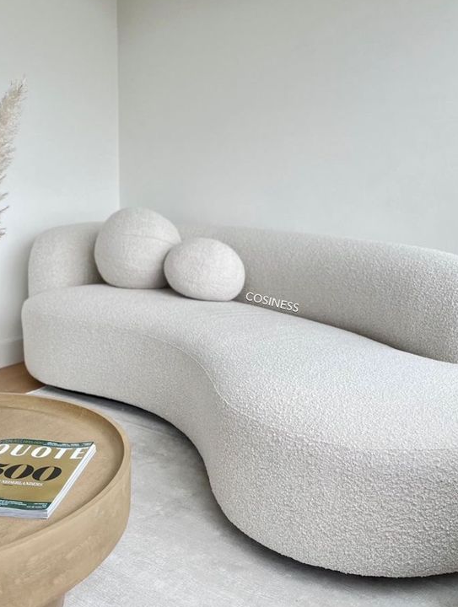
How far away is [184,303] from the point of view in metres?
2.57

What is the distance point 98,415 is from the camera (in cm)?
152

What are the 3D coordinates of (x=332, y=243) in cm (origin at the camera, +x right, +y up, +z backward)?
(40, 24, -253)

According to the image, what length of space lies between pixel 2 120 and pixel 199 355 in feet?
3.64

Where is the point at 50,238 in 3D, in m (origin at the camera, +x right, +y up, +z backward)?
(-0.81, 0.30, -2.91)

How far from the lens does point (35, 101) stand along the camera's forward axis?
3.10m

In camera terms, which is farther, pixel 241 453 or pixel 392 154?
pixel 392 154

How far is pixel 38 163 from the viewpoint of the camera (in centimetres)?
316

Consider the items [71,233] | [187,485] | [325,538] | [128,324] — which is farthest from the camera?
[71,233]

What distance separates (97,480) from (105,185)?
260 centimetres

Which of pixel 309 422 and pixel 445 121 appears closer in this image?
pixel 309 422

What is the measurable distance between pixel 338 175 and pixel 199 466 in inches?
56.6

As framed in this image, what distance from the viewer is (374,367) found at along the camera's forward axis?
1809mm

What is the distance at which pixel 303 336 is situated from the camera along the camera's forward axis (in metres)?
2.12

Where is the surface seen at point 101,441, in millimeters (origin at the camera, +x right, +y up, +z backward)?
(-275, -298, -1403)

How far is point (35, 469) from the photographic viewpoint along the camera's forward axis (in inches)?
49.0

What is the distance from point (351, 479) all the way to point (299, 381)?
0.31m

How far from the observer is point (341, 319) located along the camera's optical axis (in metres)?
2.42

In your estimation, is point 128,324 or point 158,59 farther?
point 158,59

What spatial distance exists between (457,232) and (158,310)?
1.20 metres

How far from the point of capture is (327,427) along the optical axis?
4.95 ft

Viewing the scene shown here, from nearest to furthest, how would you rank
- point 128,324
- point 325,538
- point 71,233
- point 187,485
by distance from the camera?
point 325,538
point 187,485
point 128,324
point 71,233

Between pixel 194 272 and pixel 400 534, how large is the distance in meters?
1.41
